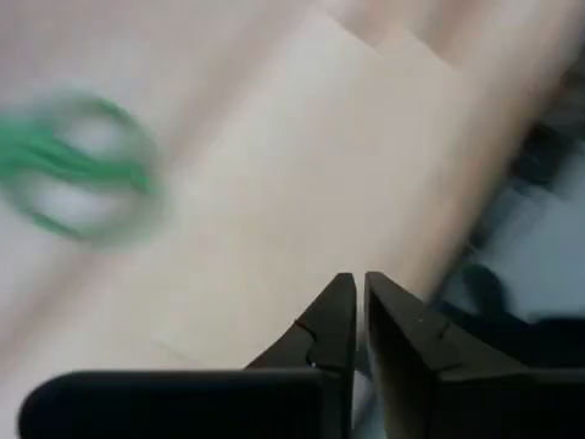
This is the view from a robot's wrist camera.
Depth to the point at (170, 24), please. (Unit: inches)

7.2 in.

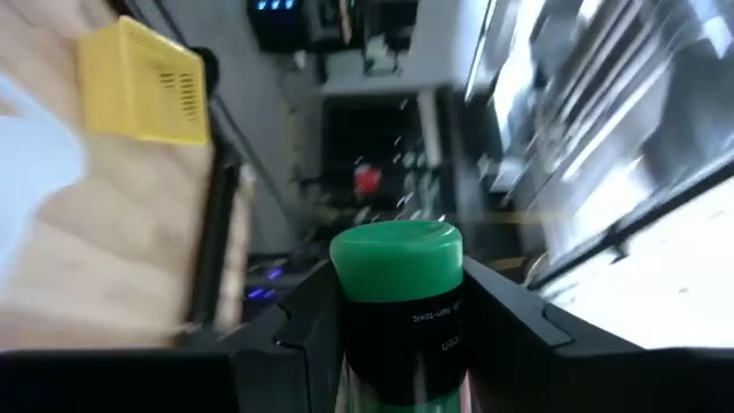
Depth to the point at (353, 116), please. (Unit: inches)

200.8 in.

